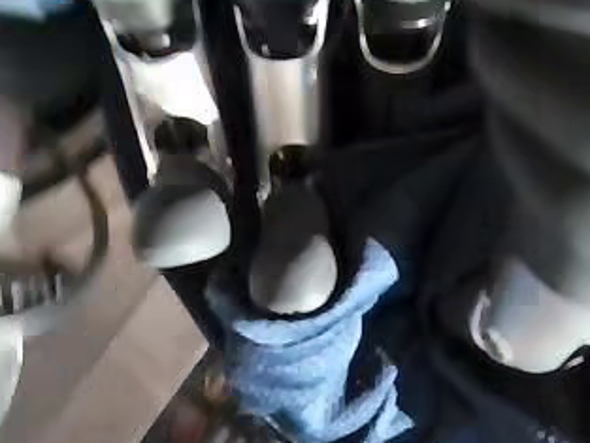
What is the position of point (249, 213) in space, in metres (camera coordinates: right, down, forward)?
(-0.008, -0.001, 0.113)

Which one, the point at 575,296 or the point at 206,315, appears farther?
the point at 206,315

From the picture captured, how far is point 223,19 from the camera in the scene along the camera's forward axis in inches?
3.70

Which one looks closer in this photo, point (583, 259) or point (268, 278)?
point (583, 259)

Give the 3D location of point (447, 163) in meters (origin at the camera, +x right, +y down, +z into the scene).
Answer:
(0.026, -0.010, 0.104)

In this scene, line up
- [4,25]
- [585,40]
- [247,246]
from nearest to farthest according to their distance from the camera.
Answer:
[585,40], [247,246], [4,25]

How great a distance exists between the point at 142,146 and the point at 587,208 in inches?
2.91

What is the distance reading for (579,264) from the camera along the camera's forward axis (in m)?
0.07

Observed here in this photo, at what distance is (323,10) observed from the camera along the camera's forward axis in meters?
0.09

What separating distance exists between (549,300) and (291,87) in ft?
0.17

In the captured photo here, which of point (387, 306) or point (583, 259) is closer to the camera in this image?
point (583, 259)

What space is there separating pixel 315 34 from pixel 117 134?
3.9 centimetres

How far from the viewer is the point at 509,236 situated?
7.9cm

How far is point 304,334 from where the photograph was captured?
98 mm

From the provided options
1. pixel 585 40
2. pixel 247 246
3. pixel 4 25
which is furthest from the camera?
pixel 4 25

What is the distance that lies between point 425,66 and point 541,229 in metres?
0.04

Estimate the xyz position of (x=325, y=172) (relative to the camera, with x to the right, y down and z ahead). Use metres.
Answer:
(0.005, -0.008, 0.108)

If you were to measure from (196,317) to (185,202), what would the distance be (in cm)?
3.0

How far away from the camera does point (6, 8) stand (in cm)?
12.1

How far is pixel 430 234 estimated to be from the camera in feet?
0.34

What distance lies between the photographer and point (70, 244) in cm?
21.2

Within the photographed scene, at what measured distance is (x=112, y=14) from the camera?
0.09 metres

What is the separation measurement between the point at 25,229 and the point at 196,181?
0.12m
